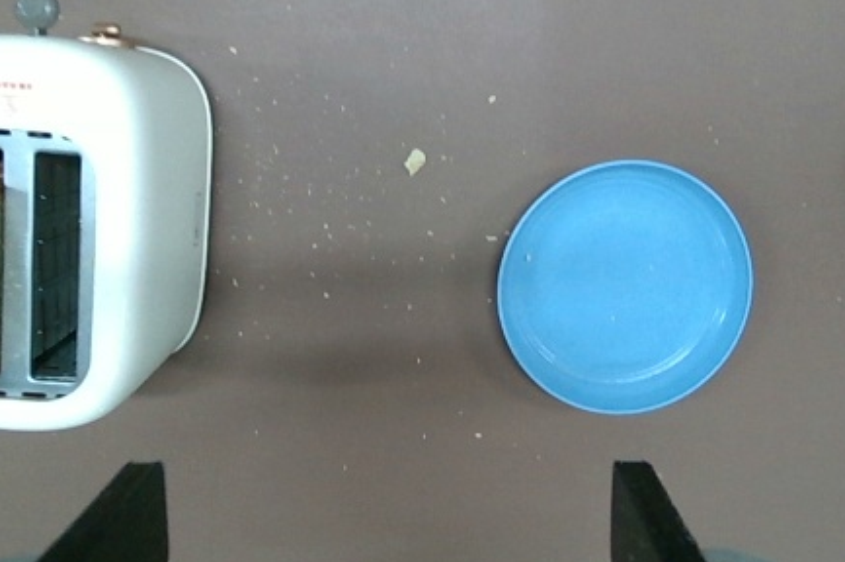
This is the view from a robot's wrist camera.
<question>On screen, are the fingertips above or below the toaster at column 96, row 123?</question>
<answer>below</answer>
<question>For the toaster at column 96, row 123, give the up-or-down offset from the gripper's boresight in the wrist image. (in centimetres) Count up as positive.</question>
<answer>7.7</answer>
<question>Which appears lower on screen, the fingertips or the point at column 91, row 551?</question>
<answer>the point at column 91, row 551</answer>
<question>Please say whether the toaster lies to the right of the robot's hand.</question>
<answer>nope</answer>
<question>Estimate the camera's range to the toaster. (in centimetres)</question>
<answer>40.6</answer>
